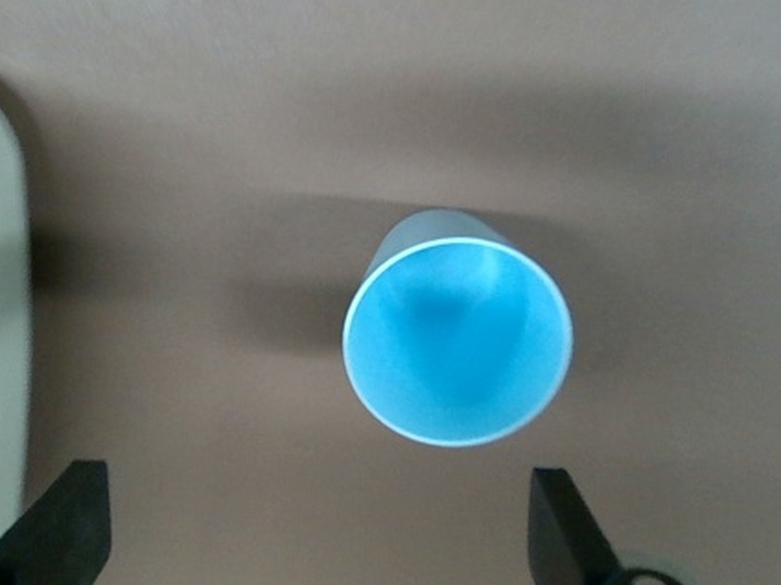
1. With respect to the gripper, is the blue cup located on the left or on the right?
right
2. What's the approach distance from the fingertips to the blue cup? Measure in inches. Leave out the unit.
6.3
